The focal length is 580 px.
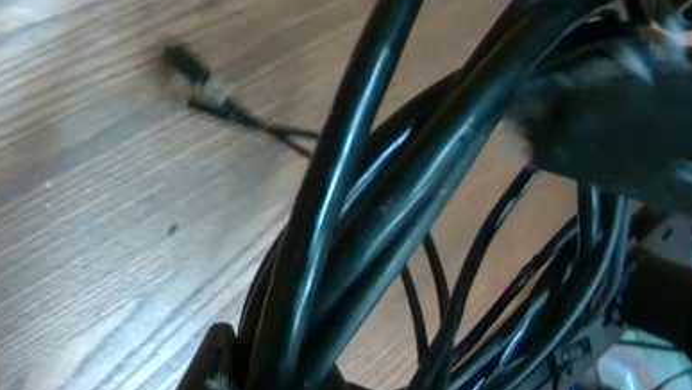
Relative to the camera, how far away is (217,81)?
0.31 m

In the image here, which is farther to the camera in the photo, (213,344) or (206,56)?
(206,56)

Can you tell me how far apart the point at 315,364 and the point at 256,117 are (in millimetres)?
261

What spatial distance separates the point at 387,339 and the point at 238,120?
19.6 centimetres

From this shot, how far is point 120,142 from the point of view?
287 millimetres

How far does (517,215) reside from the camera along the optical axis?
47.0cm

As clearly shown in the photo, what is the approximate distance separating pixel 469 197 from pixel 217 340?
1.205ft

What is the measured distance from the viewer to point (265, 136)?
0.33 metres

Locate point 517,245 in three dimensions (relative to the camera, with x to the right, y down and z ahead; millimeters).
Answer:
(133, 39, 478)

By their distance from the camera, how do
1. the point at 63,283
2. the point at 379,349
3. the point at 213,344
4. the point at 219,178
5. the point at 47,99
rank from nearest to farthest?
the point at 213,344 < the point at 47,99 < the point at 63,283 < the point at 219,178 < the point at 379,349

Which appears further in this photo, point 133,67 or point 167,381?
point 167,381

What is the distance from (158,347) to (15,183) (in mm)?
122

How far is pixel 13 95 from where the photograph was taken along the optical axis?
254 millimetres

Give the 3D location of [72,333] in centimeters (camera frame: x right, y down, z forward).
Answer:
(-14.4, 7.3, 29.5)

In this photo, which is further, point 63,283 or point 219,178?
point 219,178

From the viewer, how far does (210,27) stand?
0.30m

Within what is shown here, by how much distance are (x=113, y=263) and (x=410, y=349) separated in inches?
9.06

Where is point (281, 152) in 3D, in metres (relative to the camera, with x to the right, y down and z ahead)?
(-0.039, -0.025, 0.342)

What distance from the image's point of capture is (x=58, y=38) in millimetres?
259

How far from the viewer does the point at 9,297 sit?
0.897 ft

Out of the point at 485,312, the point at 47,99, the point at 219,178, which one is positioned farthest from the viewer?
the point at 485,312

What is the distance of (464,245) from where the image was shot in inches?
17.48

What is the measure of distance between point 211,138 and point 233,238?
61mm
